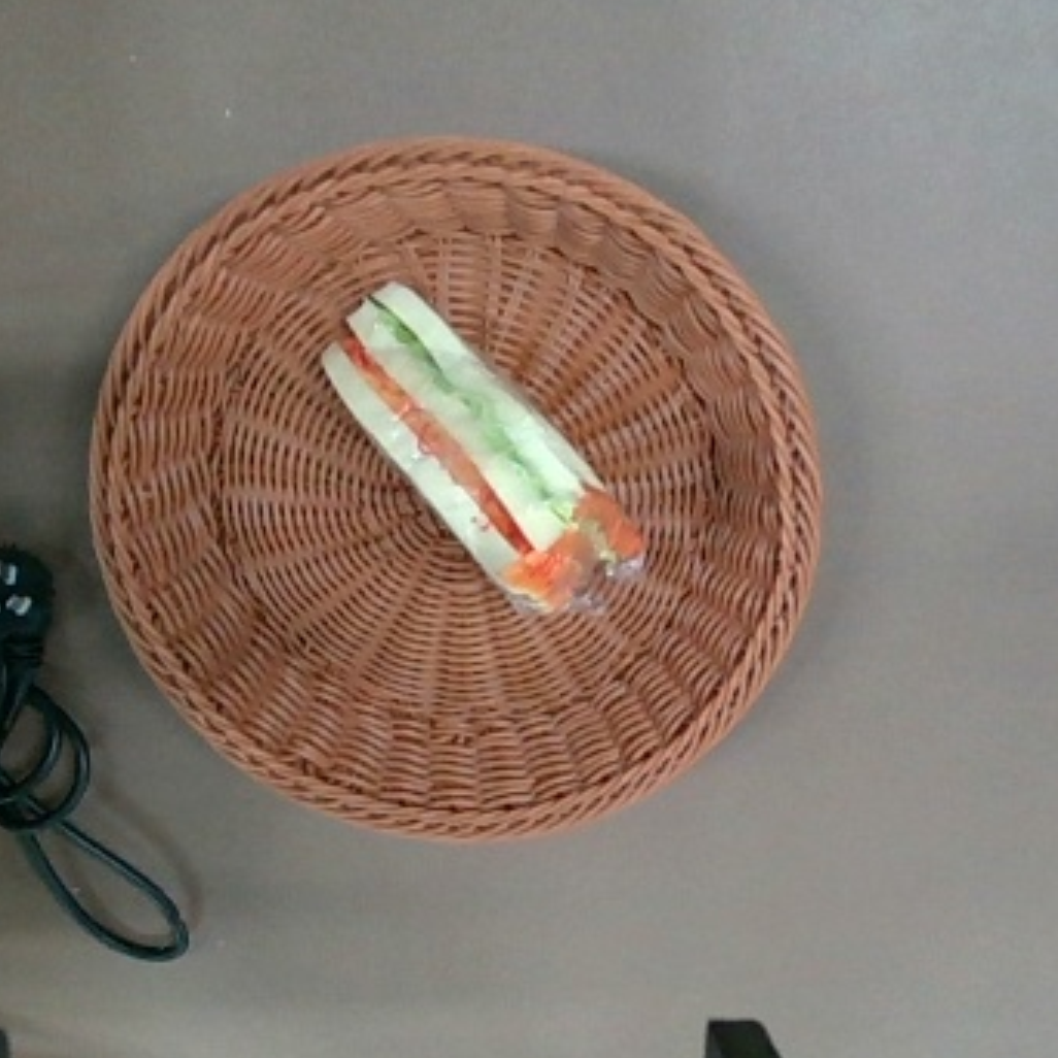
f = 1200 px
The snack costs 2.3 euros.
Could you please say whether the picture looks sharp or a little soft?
A little soft

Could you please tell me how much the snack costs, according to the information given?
The snack costs 2.3 euros.

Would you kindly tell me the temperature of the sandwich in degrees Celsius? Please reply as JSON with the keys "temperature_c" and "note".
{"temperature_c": null, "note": "The sandwich's temperature can't be told from a photo."}

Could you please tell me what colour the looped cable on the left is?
Black

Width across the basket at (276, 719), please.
The real-world width of the basket at (276, 719) is close to 29.4 cm.

